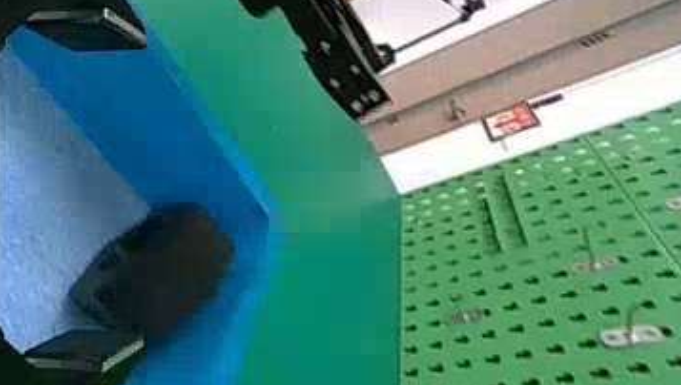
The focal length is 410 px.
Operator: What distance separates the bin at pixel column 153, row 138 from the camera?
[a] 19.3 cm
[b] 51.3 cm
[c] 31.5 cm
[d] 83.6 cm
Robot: c
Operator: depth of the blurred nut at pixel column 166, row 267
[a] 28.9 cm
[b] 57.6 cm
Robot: a
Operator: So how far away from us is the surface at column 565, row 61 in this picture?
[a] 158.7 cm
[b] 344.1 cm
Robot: a
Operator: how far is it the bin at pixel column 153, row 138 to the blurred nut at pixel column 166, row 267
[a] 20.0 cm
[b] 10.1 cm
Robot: b
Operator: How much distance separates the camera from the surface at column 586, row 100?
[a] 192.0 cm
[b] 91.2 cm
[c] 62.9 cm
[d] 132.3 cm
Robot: d
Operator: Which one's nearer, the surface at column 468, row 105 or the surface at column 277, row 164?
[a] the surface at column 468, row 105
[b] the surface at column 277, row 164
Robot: b
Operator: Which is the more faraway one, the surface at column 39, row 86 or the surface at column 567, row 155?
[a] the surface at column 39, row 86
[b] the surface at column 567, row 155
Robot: b
